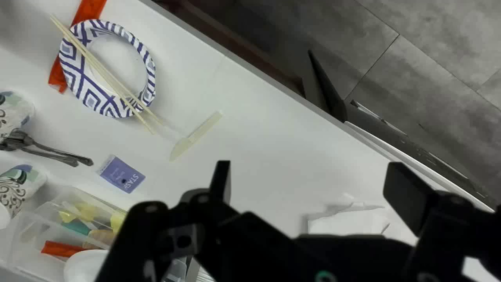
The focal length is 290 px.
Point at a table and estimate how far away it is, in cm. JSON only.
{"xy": [266, 156], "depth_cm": 53.8}
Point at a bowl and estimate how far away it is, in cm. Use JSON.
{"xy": [74, 84], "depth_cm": 45.7}
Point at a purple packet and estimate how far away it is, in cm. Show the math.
Location: (121, 174)
Endpoints: (104, 163), (138, 186)
Apparent size = √((138 − 104)² + (186 − 163)²) = 41 px
True size ≈ 7.9 cm
Depth = focal length × true size ÷ apparent size = 290 × 7.9 ÷ 41 = 55.9 cm
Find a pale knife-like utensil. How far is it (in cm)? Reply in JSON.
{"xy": [195, 135], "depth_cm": 52.6}
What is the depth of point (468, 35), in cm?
116.6
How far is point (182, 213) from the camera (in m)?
0.11
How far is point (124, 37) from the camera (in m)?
0.41
